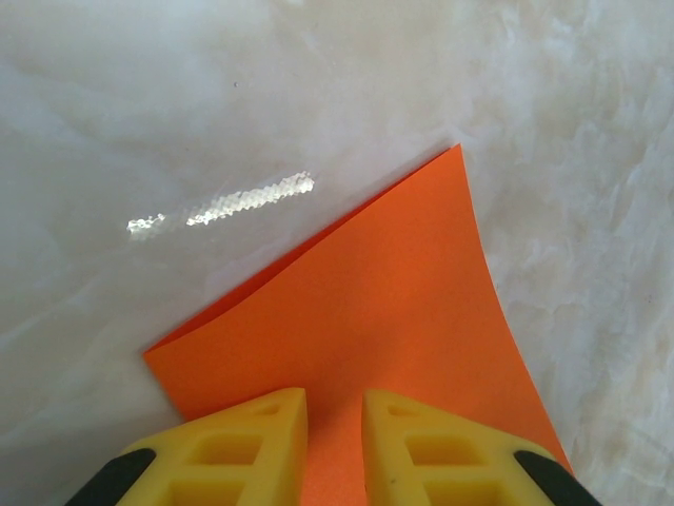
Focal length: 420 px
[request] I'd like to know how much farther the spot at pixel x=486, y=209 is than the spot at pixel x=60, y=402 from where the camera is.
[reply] Around 0.061m, I think.
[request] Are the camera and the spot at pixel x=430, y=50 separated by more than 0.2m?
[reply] no
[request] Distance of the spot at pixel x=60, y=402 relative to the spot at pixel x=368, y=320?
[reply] approx 0.066m
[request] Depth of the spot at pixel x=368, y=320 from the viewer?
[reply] Looks like 0.105m.
